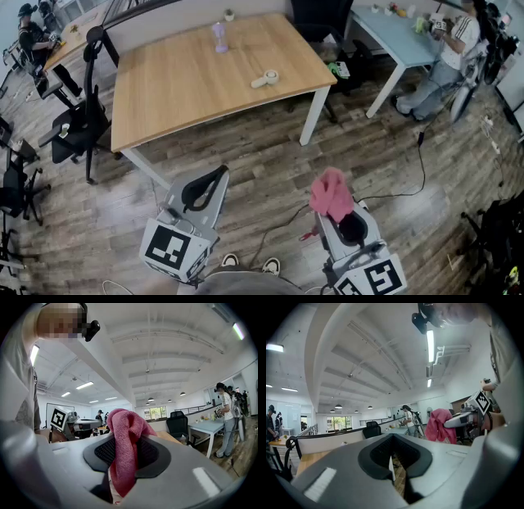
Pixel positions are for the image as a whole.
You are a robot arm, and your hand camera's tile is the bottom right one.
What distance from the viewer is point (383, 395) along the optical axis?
21.224ft

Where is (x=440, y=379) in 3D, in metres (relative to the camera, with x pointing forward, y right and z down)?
(3.823, 3.690, -1.990)

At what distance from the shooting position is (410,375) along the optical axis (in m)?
3.727

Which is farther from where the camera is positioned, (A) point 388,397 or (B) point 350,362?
(A) point 388,397

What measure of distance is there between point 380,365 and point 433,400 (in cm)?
493.8

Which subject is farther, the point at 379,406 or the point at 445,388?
the point at 379,406

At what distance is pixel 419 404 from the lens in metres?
5.266

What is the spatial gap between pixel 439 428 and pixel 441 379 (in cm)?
557.5

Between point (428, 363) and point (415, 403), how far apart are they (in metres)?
3.959

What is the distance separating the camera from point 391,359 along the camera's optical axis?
2.128m

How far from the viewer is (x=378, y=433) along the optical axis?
154.5cm

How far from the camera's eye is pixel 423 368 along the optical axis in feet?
9.981

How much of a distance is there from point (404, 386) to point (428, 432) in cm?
554.9

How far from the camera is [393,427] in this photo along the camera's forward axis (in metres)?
2.278

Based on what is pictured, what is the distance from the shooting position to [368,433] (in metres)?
1.350

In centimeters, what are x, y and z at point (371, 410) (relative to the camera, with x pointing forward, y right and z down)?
(633.9, -238.8, 65.2)

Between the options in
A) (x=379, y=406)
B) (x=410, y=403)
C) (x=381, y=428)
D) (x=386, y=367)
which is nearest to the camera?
(x=381, y=428)

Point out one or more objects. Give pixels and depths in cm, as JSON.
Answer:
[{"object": "cloth", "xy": [439, 426], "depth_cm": 16.2}]
